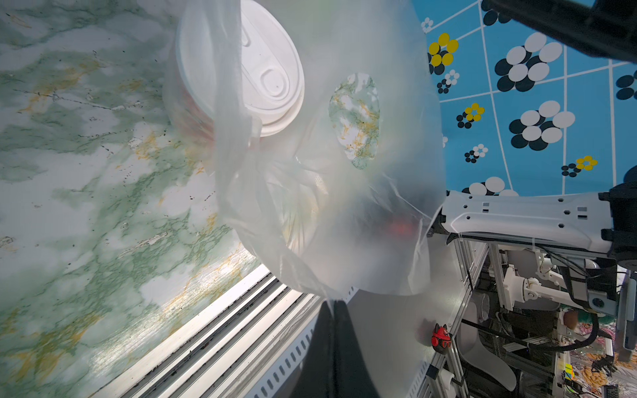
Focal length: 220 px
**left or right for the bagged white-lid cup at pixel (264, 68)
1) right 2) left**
2

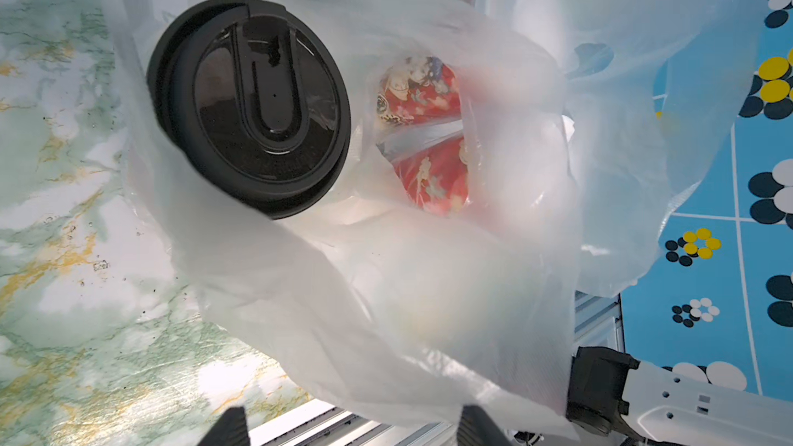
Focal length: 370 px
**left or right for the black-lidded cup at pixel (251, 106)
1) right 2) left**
2

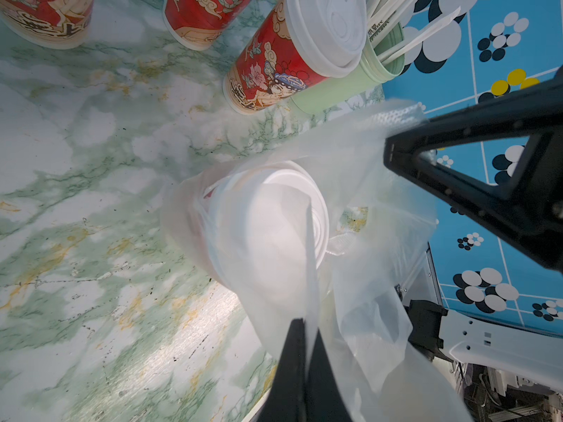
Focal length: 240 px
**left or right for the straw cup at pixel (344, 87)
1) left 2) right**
2

